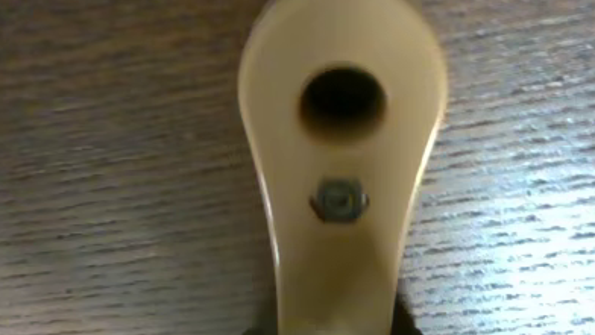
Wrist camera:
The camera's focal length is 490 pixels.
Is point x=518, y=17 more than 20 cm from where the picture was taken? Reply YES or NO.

NO

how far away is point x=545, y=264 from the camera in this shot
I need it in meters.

0.086 m from the camera.

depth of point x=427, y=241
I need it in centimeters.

About 8.6 cm.

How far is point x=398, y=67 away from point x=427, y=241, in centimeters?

3.4 cm or so.

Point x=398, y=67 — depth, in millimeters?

I'd say 67 mm.

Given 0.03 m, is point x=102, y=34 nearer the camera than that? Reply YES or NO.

NO

